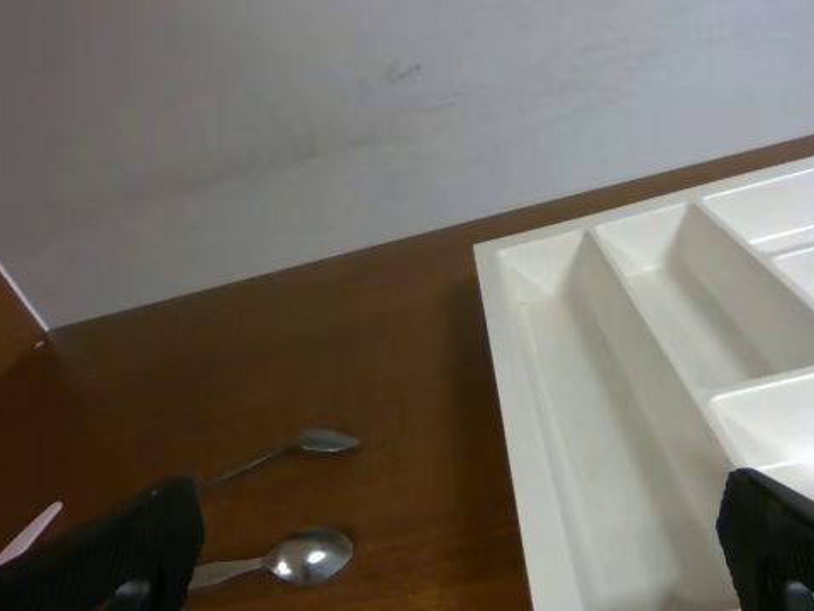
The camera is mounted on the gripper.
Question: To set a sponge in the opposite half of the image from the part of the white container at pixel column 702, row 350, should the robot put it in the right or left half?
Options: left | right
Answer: left

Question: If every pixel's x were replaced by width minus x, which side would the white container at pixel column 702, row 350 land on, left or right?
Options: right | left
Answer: left

